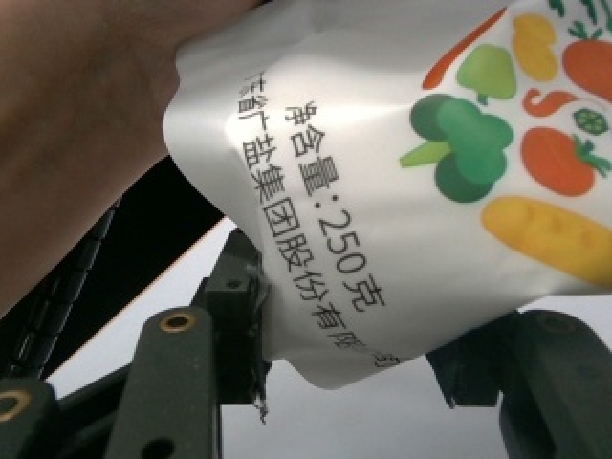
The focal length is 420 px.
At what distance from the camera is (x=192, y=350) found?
0.065 metres

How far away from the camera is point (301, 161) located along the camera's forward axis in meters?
0.069

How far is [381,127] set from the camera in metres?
0.065

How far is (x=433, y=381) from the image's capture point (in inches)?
7.83

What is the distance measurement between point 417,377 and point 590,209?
163 millimetres

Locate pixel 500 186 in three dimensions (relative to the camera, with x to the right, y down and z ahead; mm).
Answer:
(29, -6, 63)

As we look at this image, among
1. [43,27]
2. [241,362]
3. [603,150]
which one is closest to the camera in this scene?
[603,150]

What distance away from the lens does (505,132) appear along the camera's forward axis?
63 mm

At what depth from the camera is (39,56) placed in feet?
0.377

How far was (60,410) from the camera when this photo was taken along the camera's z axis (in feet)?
0.199

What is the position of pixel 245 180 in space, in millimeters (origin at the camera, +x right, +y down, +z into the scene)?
(-11, -9, 73)

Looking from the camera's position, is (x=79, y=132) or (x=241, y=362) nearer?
(x=241, y=362)

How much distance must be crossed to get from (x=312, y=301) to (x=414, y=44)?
4.7 cm

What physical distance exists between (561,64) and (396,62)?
0.025m

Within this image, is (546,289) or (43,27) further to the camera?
(43,27)

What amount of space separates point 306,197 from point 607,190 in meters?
0.045

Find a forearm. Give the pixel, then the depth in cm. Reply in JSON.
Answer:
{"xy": [23, 144], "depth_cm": 12.4}

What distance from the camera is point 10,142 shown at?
0.402 ft
